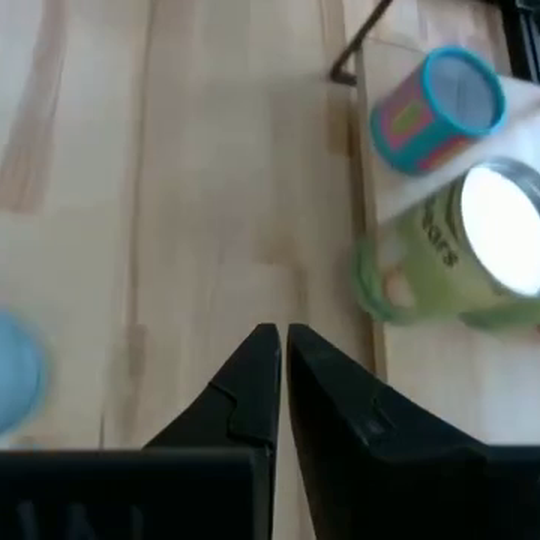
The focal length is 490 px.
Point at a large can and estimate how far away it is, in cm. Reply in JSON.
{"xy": [470, 252], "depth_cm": 21.6}
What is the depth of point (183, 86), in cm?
35.3
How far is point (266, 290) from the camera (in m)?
0.332
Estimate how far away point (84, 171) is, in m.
0.313
